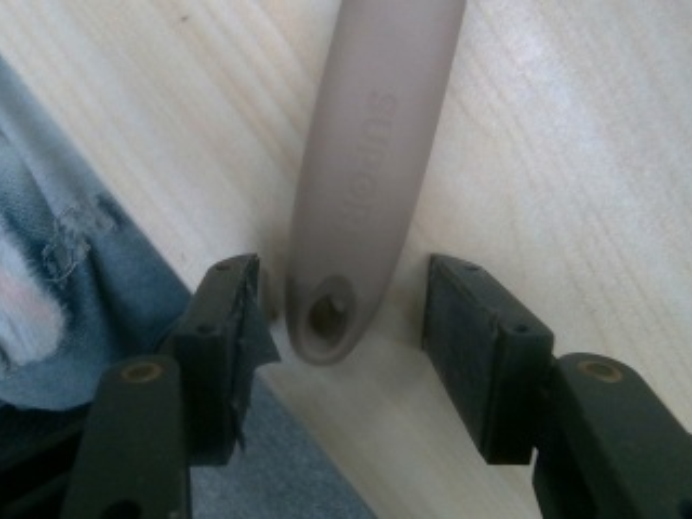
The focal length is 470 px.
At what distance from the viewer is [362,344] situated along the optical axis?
0.375 feet

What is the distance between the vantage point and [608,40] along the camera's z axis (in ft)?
0.315

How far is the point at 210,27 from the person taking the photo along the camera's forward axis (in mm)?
96

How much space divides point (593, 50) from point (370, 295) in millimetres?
65

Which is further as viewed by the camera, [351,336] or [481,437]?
[351,336]

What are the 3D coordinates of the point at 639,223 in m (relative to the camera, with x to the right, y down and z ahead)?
(0.061, -0.008, 0.105)

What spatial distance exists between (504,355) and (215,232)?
68mm

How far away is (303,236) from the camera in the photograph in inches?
3.77

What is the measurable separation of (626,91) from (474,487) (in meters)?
0.098

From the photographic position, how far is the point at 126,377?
0.063m

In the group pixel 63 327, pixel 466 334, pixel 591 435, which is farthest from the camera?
pixel 63 327

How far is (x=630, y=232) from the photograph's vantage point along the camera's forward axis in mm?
106

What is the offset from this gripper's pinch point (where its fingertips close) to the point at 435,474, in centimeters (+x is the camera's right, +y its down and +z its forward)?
(2.5, 4.9, 1.1)

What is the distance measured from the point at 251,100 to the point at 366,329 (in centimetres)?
5.5

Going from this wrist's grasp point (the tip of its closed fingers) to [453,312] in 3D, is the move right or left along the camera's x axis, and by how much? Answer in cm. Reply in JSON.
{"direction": "right", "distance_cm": 2.1}

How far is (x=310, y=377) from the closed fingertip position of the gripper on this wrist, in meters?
0.024

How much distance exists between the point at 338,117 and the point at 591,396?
2.40 inches

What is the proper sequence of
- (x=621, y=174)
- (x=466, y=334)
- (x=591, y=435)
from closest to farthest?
1. (x=591, y=435)
2. (x=466, y=334)
3. (x=621, y=174)

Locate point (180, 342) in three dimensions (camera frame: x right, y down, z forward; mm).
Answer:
(-24, 12, 66)

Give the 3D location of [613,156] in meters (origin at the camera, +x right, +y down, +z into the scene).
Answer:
(0.054, -0.021, 0.102)

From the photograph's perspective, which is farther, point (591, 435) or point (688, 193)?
point (688, 193)

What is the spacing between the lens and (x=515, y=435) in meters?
0.073

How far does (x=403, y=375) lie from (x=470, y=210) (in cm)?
4.2

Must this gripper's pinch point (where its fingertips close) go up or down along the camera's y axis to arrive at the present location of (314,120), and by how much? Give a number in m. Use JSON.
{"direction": "up", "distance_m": 0.034}

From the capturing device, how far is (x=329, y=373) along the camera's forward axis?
0.117m

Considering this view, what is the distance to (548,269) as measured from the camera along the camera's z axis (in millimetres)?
108

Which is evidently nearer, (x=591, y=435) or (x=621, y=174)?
(x=591, y=435)
